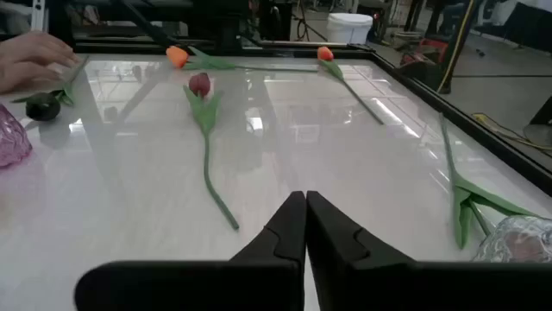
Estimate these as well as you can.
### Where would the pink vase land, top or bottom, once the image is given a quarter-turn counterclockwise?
bottom

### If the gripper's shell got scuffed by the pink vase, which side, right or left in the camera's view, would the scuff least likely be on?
right

